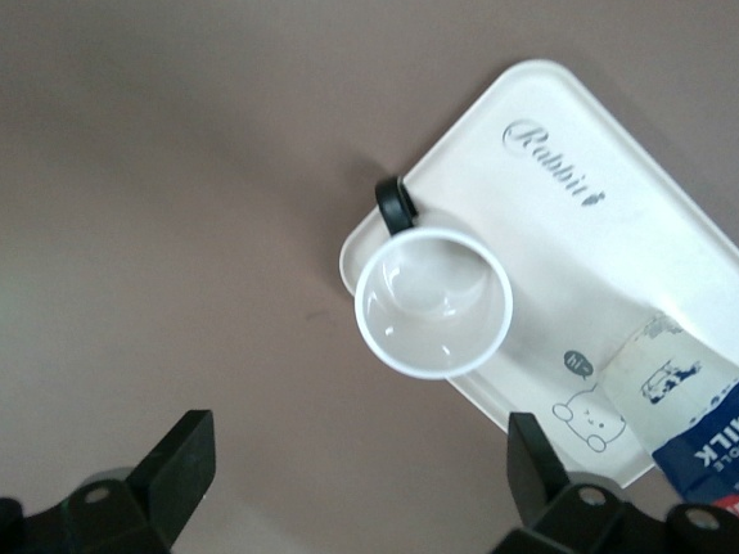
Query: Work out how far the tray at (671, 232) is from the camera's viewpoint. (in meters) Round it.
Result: 0.36 meters.
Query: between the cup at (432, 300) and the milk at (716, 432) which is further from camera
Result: The cup.
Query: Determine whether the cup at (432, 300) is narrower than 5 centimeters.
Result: No.
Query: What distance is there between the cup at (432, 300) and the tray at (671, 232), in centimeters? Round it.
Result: 18 centimeters.
